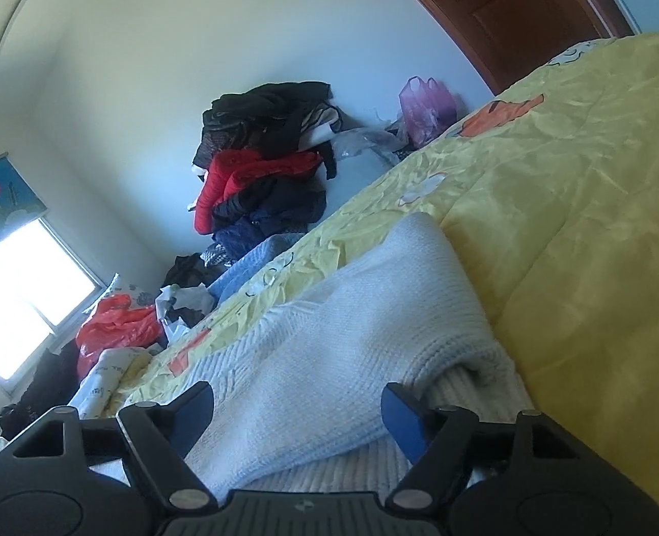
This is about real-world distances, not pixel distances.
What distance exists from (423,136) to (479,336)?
1.775 metres

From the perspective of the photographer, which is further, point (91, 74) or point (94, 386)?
point (91, 74)

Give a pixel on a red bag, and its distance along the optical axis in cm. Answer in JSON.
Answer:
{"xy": [119, 326], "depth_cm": 99.2}

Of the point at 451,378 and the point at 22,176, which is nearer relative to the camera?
the point at 451,378

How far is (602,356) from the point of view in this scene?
0.107 m

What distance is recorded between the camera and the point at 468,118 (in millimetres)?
508

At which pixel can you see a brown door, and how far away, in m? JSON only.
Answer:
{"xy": [501, 4], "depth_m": 1.553}

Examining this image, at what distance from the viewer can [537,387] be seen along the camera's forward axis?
0.122 metres

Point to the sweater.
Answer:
(333, 345)

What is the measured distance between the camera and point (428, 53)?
6.008 feet

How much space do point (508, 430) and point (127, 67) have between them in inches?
114.79

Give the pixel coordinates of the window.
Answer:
(11,290)

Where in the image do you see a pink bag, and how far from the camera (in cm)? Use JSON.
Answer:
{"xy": [424, 101], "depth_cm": 170.9}

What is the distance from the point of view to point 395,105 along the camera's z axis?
2016 millimetres

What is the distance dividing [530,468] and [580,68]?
45.6cm

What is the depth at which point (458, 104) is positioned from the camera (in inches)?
73.25

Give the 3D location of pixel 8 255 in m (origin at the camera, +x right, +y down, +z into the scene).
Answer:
(-2.201, -0.145, 1.918)

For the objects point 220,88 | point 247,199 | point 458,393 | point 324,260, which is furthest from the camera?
point 220,88

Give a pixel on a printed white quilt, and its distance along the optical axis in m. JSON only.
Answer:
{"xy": [113, 376], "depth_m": 0.710}

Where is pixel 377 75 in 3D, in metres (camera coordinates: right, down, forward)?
(0.286, -1.101, 1.952)

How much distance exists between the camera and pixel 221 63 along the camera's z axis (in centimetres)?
205.8

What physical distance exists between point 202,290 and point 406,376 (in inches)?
35.43

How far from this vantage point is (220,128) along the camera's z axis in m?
1.764
